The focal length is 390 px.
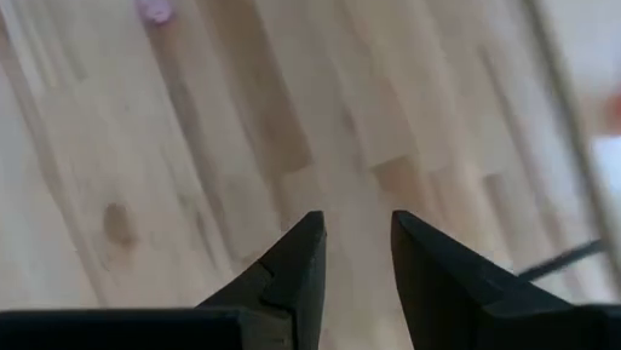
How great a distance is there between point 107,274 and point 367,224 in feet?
0.651

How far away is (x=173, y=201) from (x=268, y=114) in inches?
3.84

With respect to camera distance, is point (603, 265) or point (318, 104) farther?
point (603, 265)

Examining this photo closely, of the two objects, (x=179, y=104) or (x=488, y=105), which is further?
(x=488, y=105)

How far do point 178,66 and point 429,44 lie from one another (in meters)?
0.212

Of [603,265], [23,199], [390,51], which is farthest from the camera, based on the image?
[603,265]

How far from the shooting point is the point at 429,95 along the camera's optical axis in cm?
33.6

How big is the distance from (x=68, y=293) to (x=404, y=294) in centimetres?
27.7

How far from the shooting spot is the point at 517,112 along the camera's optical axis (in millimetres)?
350

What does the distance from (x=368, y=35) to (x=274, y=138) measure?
120 mm

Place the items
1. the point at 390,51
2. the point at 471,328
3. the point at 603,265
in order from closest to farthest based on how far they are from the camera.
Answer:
the point at 471,328 → the point at 390,51 → the point at 603,265

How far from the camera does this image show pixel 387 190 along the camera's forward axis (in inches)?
12.88

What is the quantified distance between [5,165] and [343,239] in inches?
9.84

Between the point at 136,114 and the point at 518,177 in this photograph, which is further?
the point at 518,177

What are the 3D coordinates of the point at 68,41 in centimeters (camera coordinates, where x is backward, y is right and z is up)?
(-28.9, -17.8, 9.8)

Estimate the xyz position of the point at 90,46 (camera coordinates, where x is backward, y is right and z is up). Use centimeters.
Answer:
(-29.2, -16.3, 9.5)

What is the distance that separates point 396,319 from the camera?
32.5cm

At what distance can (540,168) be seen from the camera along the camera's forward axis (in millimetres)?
352

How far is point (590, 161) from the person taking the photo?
36.2 cm

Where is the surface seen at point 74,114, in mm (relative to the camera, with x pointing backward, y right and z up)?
(-289, -171, 44)

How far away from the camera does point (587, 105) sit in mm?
363

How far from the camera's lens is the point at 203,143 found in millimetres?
304

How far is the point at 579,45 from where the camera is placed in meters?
0.364
